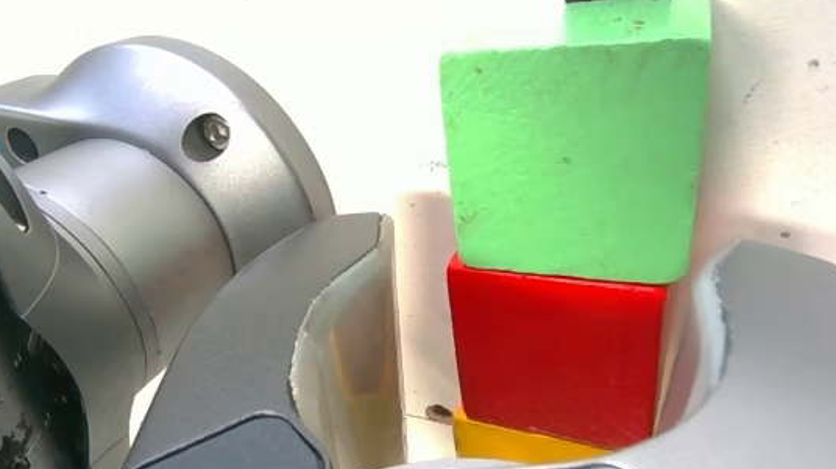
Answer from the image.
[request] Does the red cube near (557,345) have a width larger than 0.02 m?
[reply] Yes.
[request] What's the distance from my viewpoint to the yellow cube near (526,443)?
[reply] About 0.132 m.
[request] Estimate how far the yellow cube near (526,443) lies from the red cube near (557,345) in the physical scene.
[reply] About 0.028 m.
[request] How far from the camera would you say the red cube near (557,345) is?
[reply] About 0.117 m.
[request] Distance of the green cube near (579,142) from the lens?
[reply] About 0.097 m.
